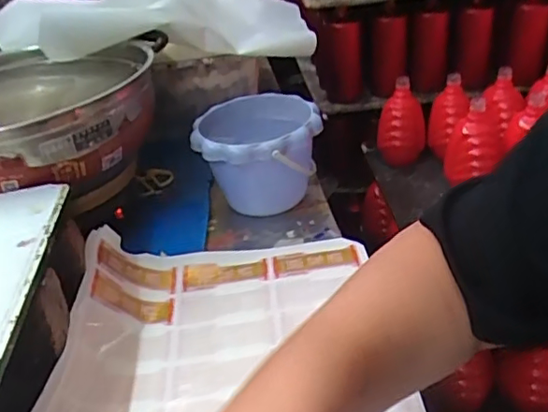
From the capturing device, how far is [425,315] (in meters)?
0.337

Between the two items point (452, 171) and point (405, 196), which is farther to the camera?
point (405, 196)

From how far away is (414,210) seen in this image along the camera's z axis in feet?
3.381

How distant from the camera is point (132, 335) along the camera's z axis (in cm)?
54.4

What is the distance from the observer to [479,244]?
0.348 metres

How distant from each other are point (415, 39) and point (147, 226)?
0.762 metres

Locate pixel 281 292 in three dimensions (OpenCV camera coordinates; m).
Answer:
(0.007, 0.089, 0.587)

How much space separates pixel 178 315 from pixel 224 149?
18.8 centimetres

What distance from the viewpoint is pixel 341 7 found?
1.259 m

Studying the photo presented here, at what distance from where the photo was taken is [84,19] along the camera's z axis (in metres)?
0.804

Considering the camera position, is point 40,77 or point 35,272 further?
point 40,77

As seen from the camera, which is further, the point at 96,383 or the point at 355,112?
the point at 355,112

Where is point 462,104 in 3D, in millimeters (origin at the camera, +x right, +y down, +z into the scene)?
(366, -197, 1105)

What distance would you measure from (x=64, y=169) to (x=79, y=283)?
0.380 ft

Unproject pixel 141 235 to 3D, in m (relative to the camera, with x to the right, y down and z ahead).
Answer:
(-0.180, 0.040, 0.773)

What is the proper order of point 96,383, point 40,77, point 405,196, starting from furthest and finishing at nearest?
point 405,196, point 40,77, point 96,383

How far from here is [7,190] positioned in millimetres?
549

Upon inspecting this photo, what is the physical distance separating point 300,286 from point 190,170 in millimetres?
324

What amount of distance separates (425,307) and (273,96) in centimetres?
46.0

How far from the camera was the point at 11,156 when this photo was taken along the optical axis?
1.757 feet

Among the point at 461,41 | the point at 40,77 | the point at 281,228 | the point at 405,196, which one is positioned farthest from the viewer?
the point at 461,41

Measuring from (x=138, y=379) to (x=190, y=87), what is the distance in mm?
535

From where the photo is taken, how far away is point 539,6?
1.193 meters
